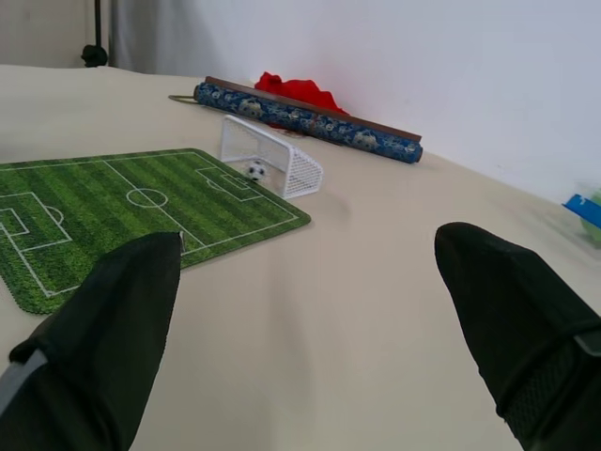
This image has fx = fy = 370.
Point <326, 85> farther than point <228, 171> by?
436 millimeters
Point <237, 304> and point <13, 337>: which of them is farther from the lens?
Point <237, 304>
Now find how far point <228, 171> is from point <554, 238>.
404 millimeters
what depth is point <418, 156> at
613 millimeters
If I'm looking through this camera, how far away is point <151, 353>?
79 millimeters
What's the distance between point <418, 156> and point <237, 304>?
484 millimeters
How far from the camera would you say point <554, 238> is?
450 millimeters
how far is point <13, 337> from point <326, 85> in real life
795 millimeters
